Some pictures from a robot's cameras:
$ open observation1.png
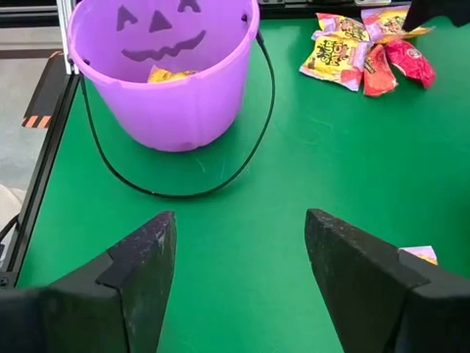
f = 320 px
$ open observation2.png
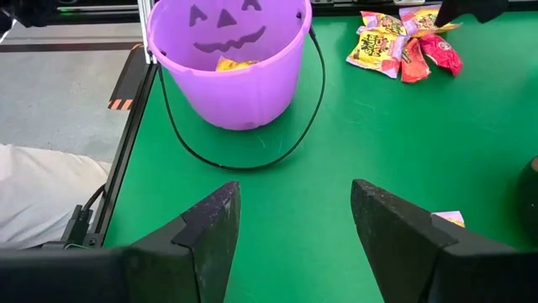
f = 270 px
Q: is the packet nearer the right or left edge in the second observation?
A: right
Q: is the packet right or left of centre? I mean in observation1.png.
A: right
